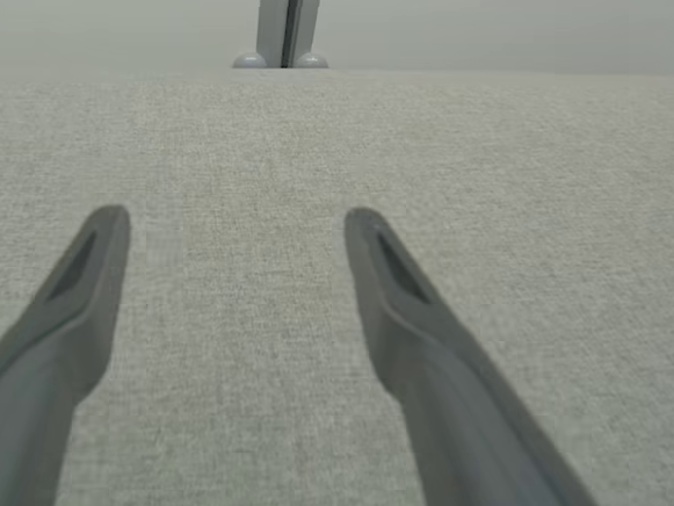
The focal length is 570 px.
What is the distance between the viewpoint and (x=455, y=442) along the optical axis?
0.229 ft

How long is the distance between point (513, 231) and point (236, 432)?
13.5cm

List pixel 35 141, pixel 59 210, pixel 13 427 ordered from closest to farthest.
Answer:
pixel 13 427 < pixel 59 210 < pixel 35 141

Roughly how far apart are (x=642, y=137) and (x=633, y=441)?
188 millimetres

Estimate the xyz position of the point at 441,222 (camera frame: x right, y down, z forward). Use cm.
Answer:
(4.0, -1.3, 23.2)

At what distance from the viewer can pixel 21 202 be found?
0.206 metres

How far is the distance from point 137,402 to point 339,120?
17.7 centimetres

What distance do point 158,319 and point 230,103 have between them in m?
0.147

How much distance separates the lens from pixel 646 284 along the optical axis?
0.225 m

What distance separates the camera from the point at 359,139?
10.69 inches

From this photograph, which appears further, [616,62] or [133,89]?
[616,62]

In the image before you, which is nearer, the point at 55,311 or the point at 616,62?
the point at 55,311

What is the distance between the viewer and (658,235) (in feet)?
0.813

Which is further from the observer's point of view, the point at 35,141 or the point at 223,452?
the point at 35,141

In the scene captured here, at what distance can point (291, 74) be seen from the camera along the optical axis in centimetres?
32.6

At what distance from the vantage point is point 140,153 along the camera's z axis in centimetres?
24.1

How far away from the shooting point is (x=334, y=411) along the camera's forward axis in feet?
0.550

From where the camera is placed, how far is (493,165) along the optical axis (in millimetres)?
269

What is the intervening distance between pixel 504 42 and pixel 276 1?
27.2cm

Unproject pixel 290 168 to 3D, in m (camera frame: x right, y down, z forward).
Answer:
(-0.020, -0.037, 0.244)

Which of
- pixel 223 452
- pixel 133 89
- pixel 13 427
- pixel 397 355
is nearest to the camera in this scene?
pixel 13 427

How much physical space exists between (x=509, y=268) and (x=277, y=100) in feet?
0.490

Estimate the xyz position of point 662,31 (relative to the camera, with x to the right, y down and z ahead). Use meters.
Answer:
(0.384, -0.262, 0.693)
